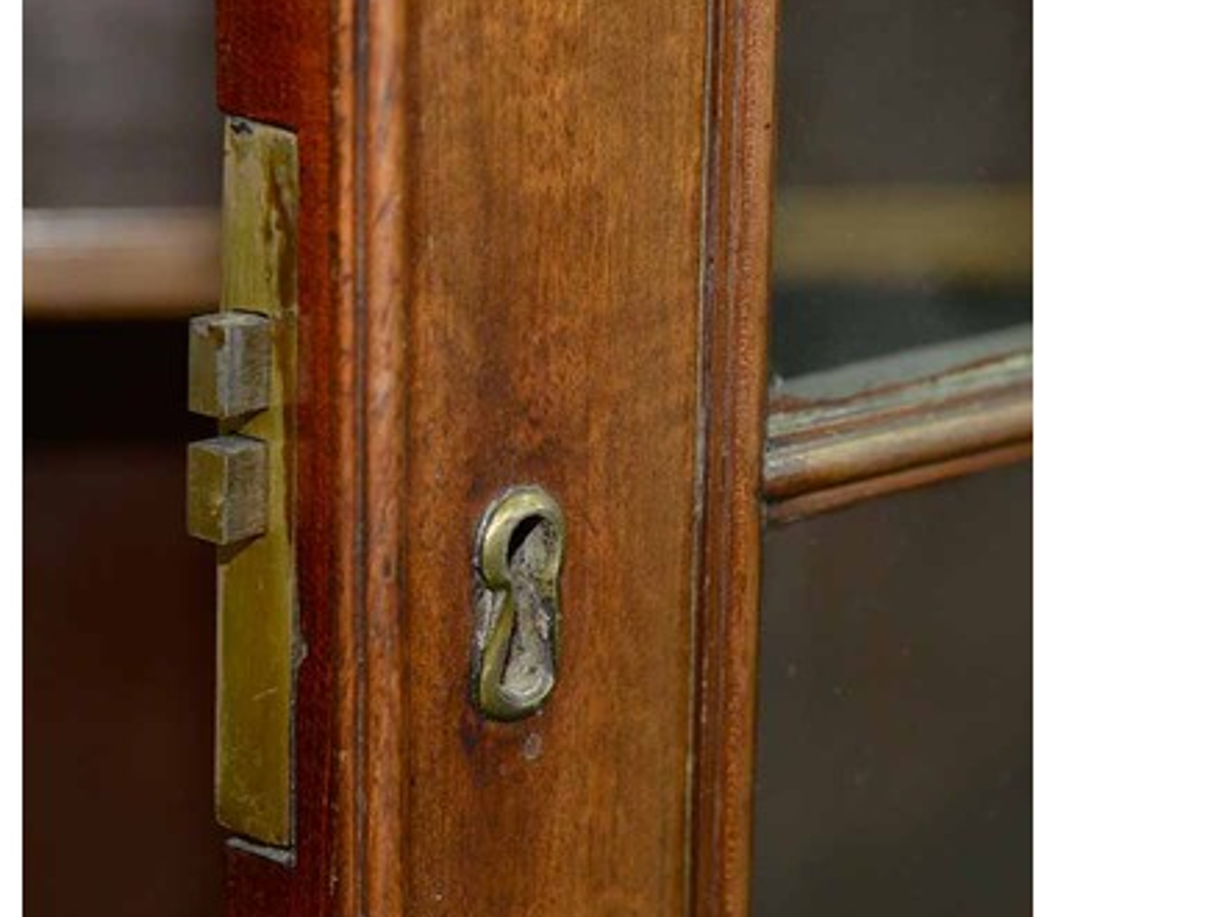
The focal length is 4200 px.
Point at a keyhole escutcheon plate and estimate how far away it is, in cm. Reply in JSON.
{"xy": [517, 604], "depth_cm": 41.8}
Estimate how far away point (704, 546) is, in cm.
44.4
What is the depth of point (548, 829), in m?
0.427
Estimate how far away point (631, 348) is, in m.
0.426
